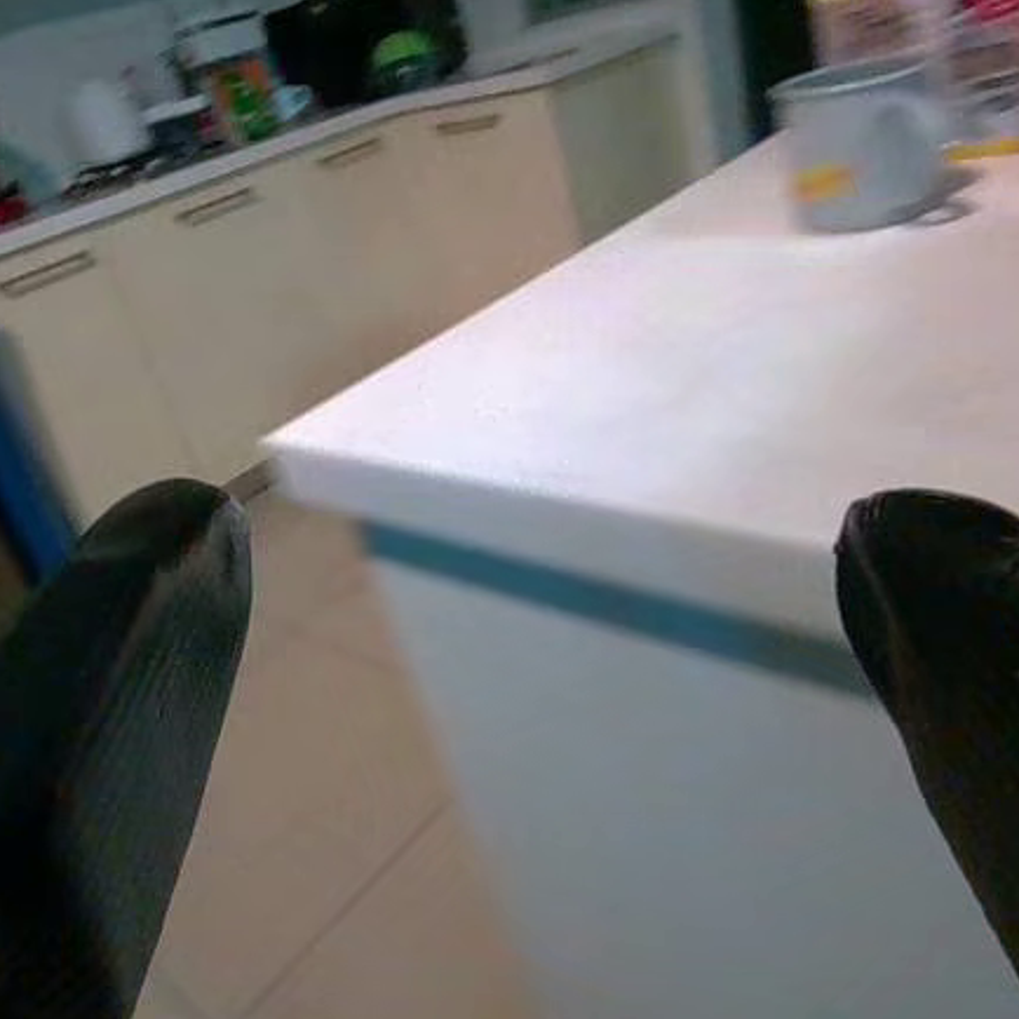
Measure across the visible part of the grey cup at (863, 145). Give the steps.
Real span ≈ 7.6 cm
Edges: (788, 157), (944, 134)
Span in pixels = √((944 − 788)² + (157 − 134)²) = 158 px
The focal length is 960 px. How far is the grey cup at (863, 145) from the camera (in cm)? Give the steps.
Distance = focal length × real span / span in pixels = 960 × 7.6 / 158 = 46.2 cm
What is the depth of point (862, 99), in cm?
47.3
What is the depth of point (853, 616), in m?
0.101
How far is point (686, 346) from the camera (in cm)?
43.4
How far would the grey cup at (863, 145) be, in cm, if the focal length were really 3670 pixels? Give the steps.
Distance = focal length × real span / span in pixels = 3670 × 7.6 / 158 = 176.5 cm
